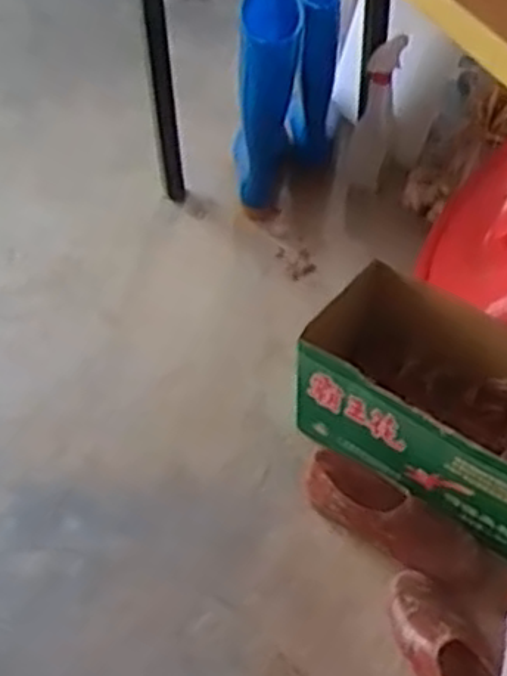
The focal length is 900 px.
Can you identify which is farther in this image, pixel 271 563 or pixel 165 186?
pixel 165 186

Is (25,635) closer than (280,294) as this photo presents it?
Yes

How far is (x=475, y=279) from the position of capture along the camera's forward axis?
1.165 metres

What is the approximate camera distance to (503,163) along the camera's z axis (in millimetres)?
1191

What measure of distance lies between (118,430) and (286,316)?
288 millimetres

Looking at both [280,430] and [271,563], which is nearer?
[271,563]

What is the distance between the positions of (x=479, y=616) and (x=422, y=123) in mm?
800

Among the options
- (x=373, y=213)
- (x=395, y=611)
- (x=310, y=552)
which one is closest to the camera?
(x=395, y=611)

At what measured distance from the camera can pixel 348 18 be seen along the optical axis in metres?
1.423

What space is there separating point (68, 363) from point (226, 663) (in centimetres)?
45.5

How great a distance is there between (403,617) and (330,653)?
0.284ft

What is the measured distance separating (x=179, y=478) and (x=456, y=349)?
37.5 centimetres

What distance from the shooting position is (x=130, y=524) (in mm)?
1062

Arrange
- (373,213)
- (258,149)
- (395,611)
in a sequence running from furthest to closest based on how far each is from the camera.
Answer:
(373,213) → (258,149) → (395,611)

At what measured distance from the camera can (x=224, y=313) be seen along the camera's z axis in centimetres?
132.0

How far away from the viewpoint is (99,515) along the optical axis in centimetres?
106.9

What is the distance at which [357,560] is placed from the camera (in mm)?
1026

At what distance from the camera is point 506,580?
0.976m

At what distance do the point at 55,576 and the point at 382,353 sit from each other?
18.22 inches

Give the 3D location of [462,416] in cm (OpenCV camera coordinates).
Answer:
(25.7, 9.7, 108.9)

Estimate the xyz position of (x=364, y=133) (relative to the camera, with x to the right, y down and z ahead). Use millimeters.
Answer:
(172, -313, 1385)

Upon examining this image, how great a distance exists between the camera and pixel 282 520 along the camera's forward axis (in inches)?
41.73

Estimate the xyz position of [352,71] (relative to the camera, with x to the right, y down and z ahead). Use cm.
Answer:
(16.4, -43.3, 147.6)
